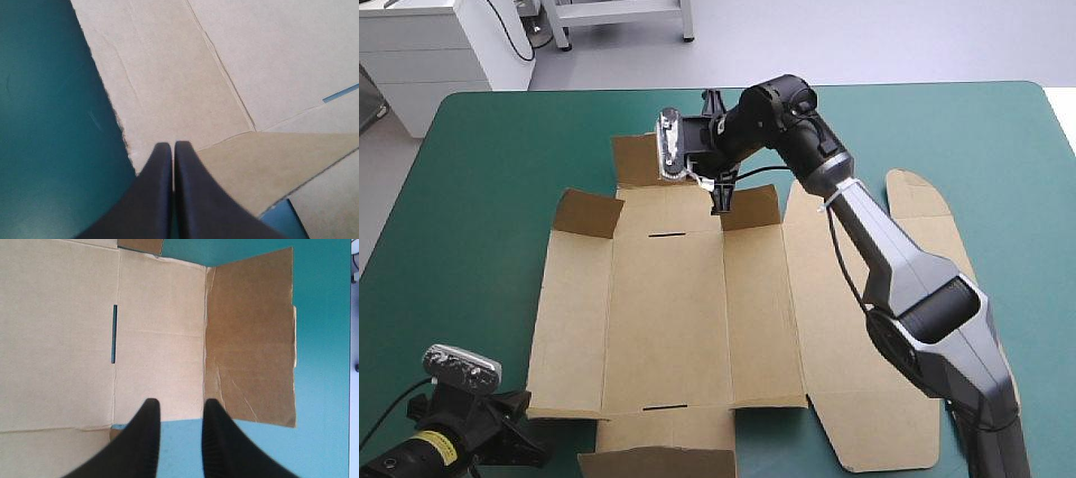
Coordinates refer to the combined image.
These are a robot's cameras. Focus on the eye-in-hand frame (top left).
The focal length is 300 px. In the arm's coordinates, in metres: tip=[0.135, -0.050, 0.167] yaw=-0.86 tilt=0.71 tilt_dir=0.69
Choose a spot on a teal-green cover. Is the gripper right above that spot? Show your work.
Teal-green cover: pixel (34, 107)
Spot straight below the gripper: (171, 176)
Error right in the image ≈ -0.097 m
Error up in the image ≈ 0.050 m
Image right, in the arm's axes = (cos(yaw), sin(yaw)) = (cos(-0.86), sin(-0.86)) = (0.652, -0.758)
Image up, in the arm's axes = (-sin(yaw), cos(yaw)) = (0.758, 0.652)
Move = error right × image right + error up × image up = -0.097 × (0.652, -0.758) + 0.050 × (0.758, 0.652) = (-0.025, 0.106) m
Goal = tip + move = (0.135, -0.050) + (-0.025, 0.106) = (0.110, 0.056) m
Length of the move = √((-0.025)² + 0.106²) = 0.109 m
Lined up (within 0.02 m)? 0.109 ≥ 0.02, so no
